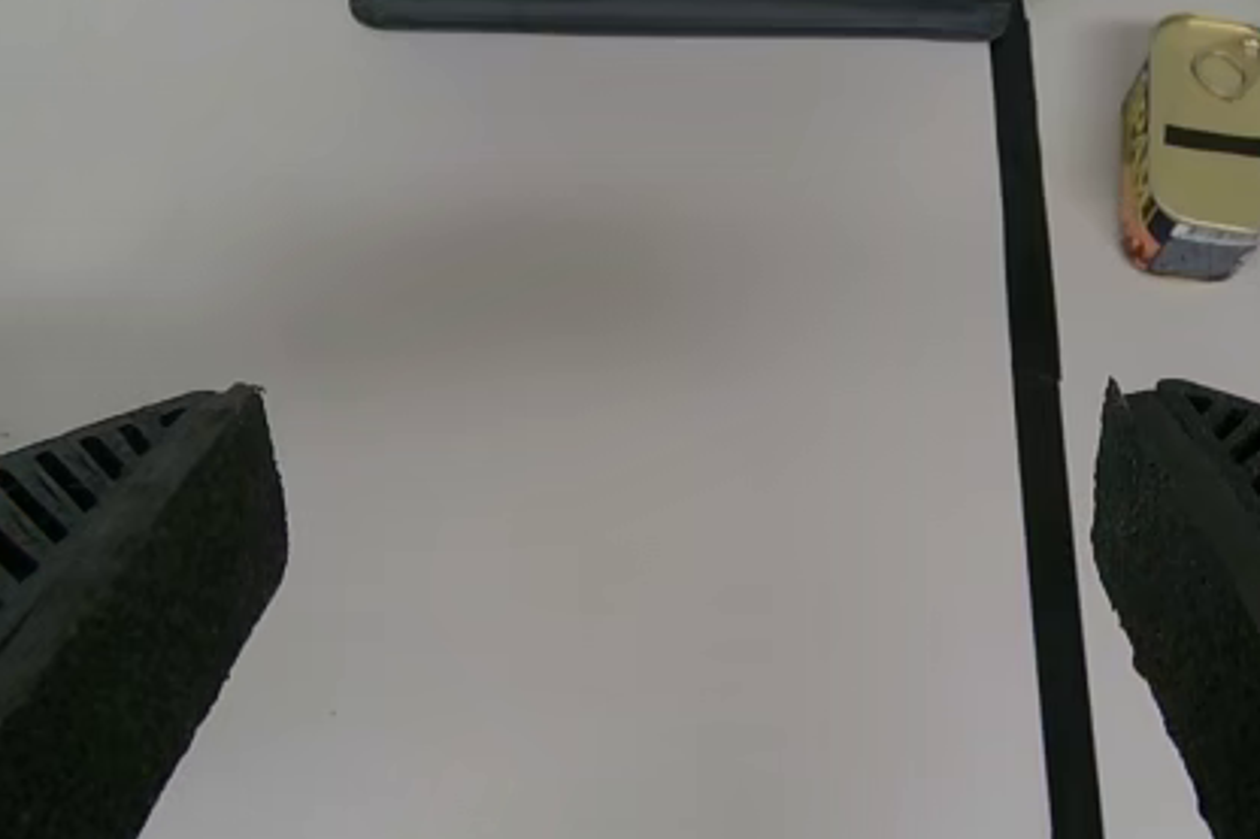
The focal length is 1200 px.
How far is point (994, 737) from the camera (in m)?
0.41
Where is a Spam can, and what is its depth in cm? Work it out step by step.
Pixel: (1206, 113)
Edge pixels: (1206, 19), (1206, 280)
Apparent span = 280 - 19 = 261 px
Actual span ≈ 10.9 cm
Distance from the camera = focal length · actual span / apparent span = 1200 · 10.9 / 261 = 50.1 cm
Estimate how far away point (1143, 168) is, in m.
0.47
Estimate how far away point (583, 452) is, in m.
0.45
